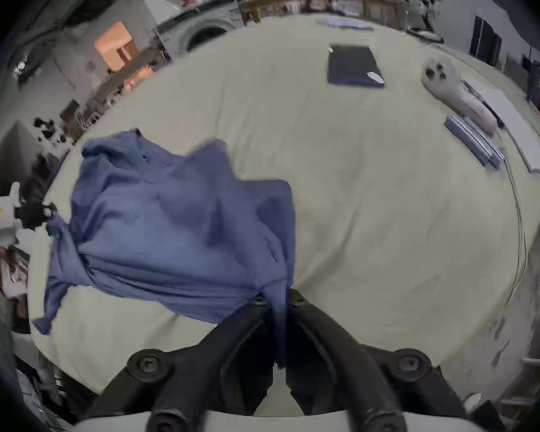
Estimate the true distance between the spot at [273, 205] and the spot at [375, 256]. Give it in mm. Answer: ~80 mm
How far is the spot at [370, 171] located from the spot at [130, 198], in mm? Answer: ~232 mm
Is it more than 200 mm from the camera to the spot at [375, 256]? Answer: no
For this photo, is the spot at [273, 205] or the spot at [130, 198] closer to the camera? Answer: the spot at [273, 205]
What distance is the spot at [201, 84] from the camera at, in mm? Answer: ~241 mm
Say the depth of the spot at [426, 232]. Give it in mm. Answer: ~97 mm
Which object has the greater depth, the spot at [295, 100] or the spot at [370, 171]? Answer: the spot at [295, 100]
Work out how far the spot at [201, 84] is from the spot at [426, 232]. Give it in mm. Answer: ~357 mm
